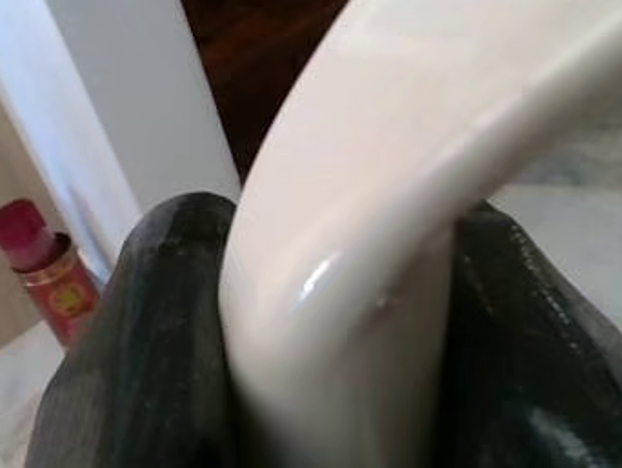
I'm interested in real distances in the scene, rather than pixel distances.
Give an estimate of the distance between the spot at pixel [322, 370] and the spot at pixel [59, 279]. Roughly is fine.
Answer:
about 43 inches
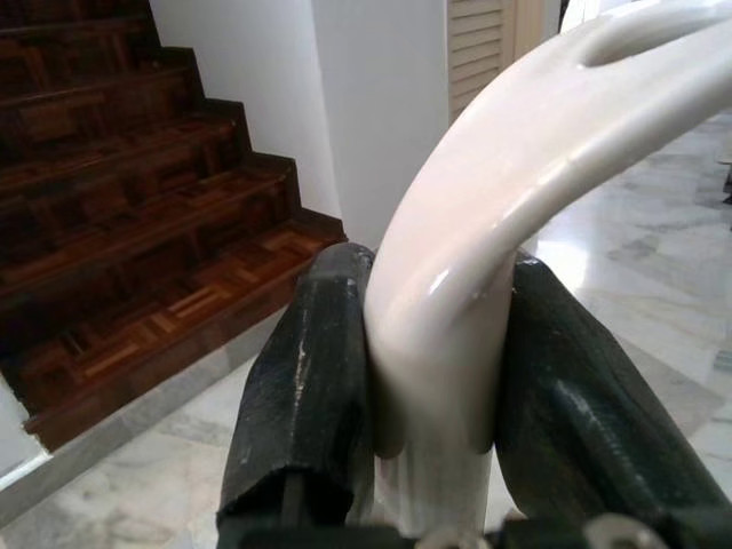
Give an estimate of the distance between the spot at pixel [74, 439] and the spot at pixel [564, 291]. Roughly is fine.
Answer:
about 46 inches
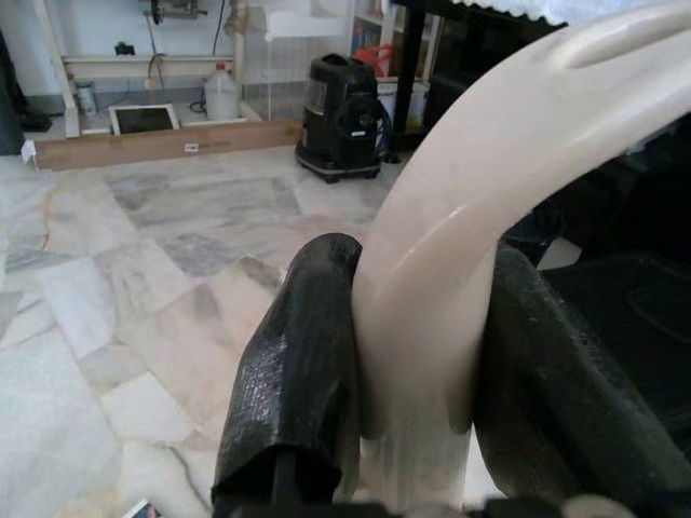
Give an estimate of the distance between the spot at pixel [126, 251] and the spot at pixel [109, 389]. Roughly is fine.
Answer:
about 18 inches
